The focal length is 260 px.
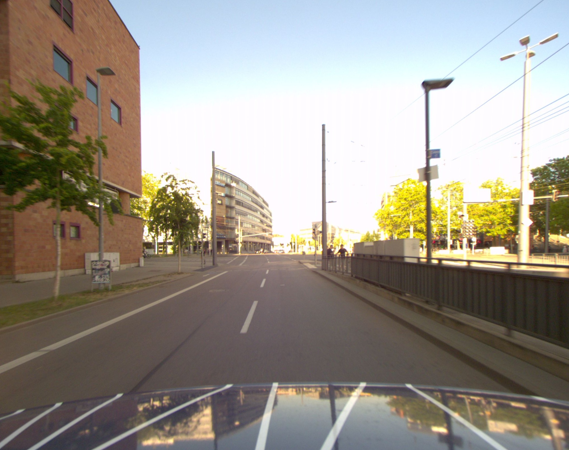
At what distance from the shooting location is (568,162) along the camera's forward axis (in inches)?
2061

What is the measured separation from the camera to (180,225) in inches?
697

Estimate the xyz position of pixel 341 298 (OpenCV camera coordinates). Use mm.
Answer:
(1871, 2408, 8320)

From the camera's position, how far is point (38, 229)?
12.9 metres

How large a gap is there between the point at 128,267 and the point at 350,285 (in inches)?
753

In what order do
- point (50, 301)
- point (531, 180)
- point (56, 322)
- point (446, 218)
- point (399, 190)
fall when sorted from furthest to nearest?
point (399, 190)
point (446, 218)
point (531, 180)
point (50, 301)
point (56, 322)

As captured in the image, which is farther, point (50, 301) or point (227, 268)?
point (227, 268)

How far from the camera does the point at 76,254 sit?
15.4m

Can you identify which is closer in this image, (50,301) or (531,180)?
(50,301)

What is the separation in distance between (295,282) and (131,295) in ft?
23.2

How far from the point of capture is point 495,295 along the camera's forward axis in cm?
352

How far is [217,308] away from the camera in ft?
24.0

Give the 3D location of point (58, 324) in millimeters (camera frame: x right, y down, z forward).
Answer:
(-5585, 2452, 5965)

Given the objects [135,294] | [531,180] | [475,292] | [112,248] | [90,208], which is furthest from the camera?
[531,180]

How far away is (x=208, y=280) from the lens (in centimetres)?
1444

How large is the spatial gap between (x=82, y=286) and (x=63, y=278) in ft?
14.1

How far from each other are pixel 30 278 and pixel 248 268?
45.9 feet

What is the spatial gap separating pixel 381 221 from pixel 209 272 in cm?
6973

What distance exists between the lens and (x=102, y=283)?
9719 mm

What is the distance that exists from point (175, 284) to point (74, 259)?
7.46 m

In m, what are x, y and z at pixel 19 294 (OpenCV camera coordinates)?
(-10.25, 2.68, 9.42)

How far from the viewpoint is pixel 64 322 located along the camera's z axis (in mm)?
6165

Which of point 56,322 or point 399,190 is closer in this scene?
point 56,322
